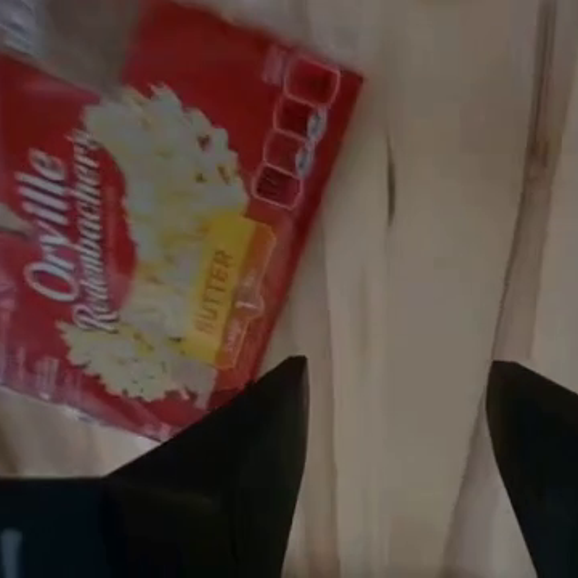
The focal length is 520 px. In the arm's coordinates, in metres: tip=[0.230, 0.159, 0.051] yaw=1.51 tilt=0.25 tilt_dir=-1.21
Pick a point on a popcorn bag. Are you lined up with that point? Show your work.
Popcorn bag: pixel (161, 118)
Going straight down, the gripper lands at: (436, 276)
Offset right in the image ≈ -0.078 m
Offset up in the image ≈ 0.046 m
Image right, in the arm's axes = (cos(yaw), sin(yaw)) = (cos(1.51), sin(1.51)) = (0.061, 0.998)
Image up, in the arm's axes = (-sin(yaw), cos(yaw)) = (-0.998, 0.061)
Move = offset right * image right + offset up * image up = -0.078 * (0.061, 0.998) + 0.046 * (-0.998, 0.061) = (-0.051, -0.075) m
Goal = tip + move = (0.230, 0.159) + (-0.051, -0.075) = (0.179, 0.084) m
Length of the move = sqrt((-0.051)^2 + (-0.075)^2) = 0.091 m
Lined up (within 0.02 m)? 0.091 >= 0.02, so no
